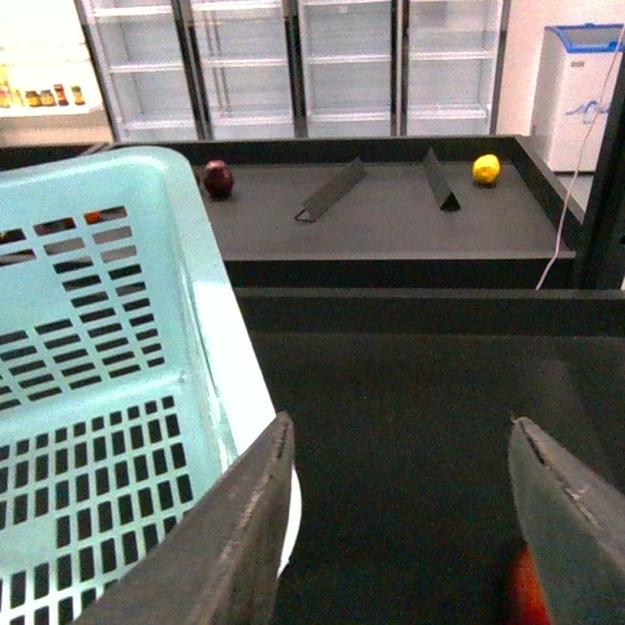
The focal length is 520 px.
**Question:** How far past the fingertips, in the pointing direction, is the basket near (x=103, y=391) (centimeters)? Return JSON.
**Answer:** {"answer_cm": 24.1}

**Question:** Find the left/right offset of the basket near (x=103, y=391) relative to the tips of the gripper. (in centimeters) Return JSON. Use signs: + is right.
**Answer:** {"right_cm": -20.5}

